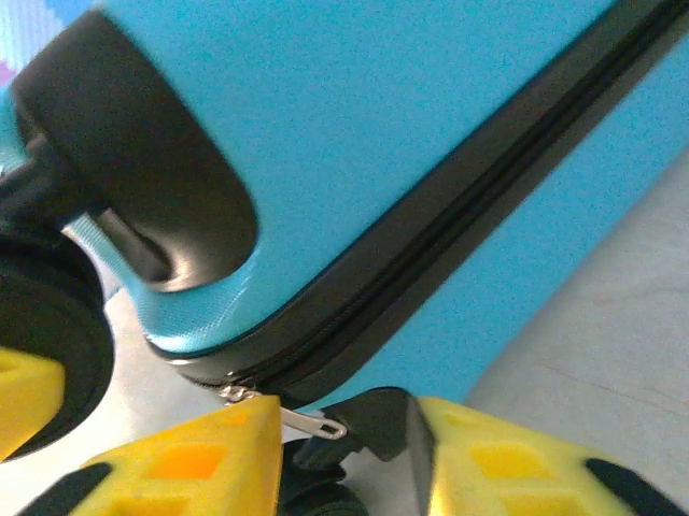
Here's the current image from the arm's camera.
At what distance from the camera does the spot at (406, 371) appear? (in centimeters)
~16.1 centimeters
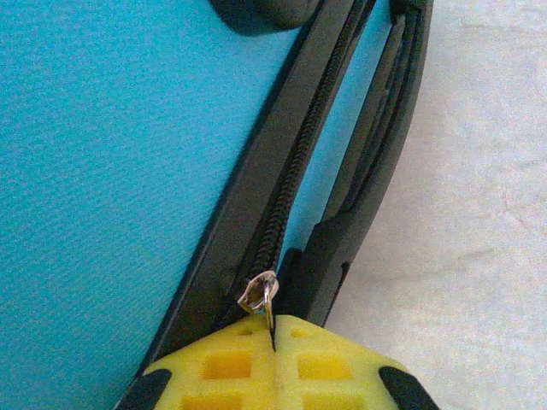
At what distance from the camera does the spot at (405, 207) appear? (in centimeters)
~18.3 centimeters
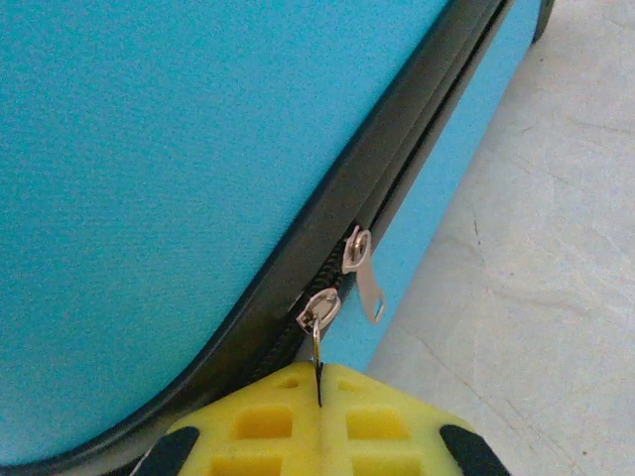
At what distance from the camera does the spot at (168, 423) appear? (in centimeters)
~7.6 centimeters
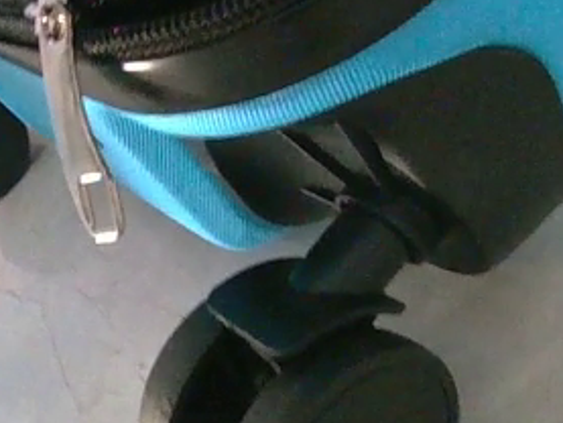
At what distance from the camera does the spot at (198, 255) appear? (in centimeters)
~27.2 centimeters
